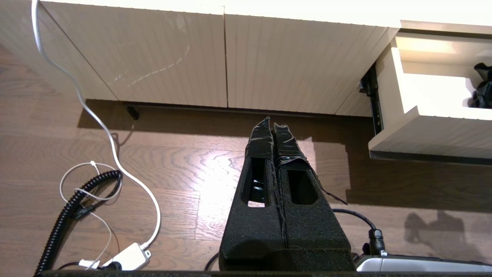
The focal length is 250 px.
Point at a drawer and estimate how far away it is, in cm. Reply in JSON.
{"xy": [429, 79], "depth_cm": 54.5}
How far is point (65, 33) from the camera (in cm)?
47.8
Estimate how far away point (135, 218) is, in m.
0.726
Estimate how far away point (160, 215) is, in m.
0.724
